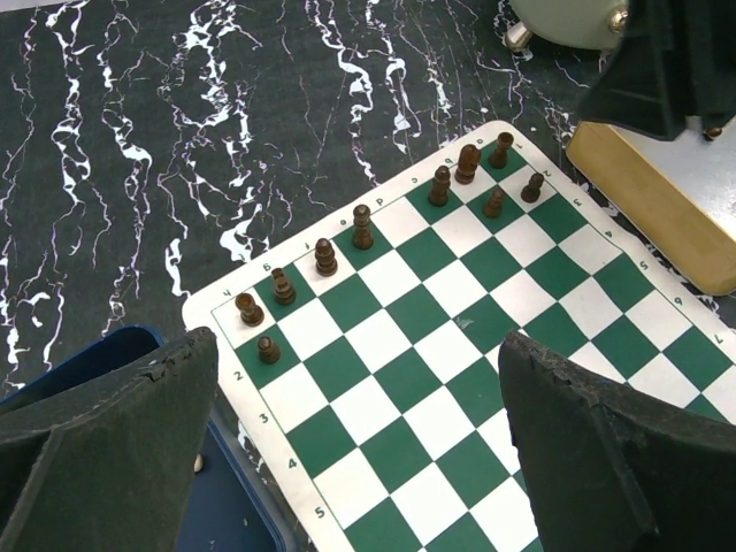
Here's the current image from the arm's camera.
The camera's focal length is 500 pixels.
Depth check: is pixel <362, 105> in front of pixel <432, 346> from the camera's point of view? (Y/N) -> N
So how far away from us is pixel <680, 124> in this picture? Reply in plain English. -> The camera sees pixel <680, 124> at a depth of 274 millimeters.
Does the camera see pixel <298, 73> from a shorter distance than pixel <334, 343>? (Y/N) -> N
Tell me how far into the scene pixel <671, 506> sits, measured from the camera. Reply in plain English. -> Relative to the camera, pixel <671, 506> sits at a depth of 66 millimeters.
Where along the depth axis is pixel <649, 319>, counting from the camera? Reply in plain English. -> Pixel <649, 319> sits 376 millimeters from the camera.
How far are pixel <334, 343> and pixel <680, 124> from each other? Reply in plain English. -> The segment joining pixel <334, 343> and pixel <680, 124> has a length of 257 millimeters.
